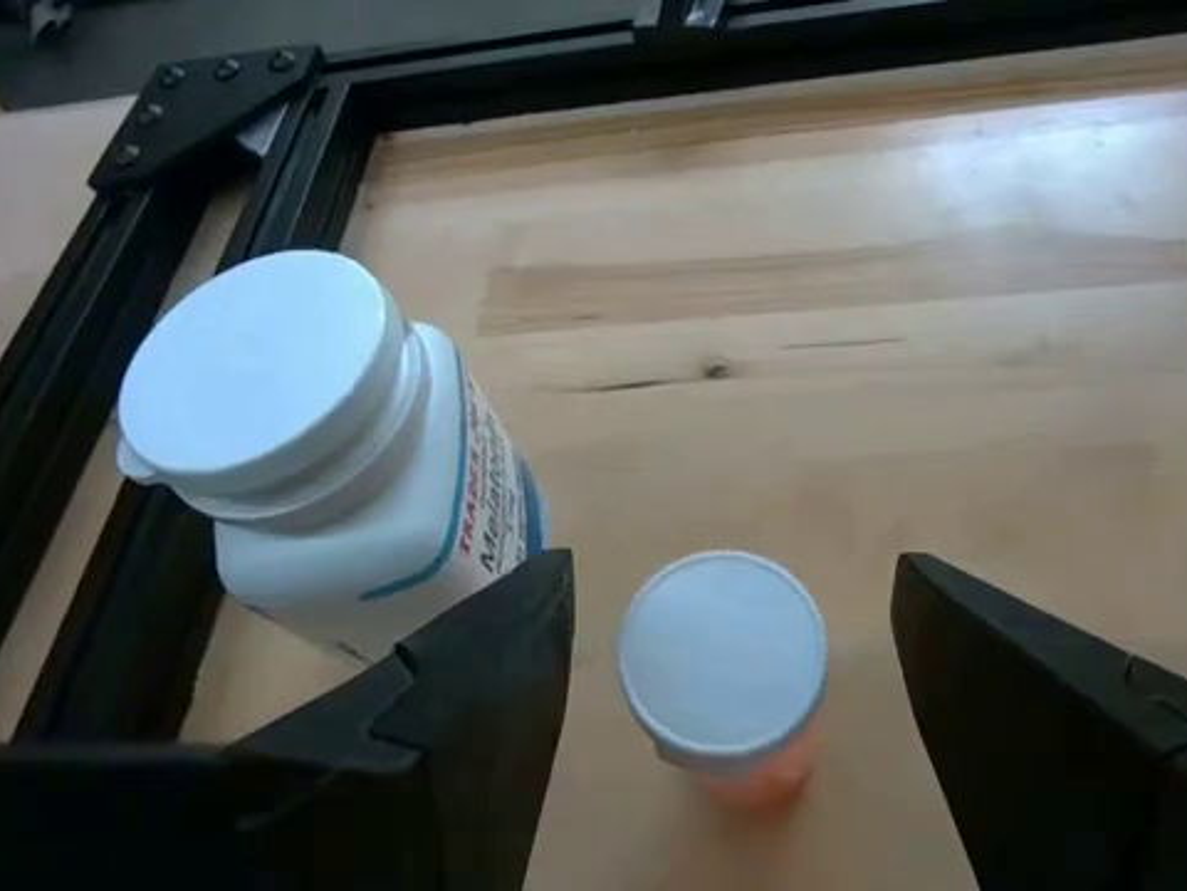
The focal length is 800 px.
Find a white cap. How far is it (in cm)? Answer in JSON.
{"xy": [723, 667], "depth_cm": 9.3}
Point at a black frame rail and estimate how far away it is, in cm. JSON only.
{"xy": [43, 431], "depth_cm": 20.5}
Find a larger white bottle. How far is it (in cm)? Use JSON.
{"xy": [325, 459], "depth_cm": 10.5}
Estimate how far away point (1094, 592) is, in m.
0.16
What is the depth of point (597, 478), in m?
0.19
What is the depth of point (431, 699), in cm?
6.5
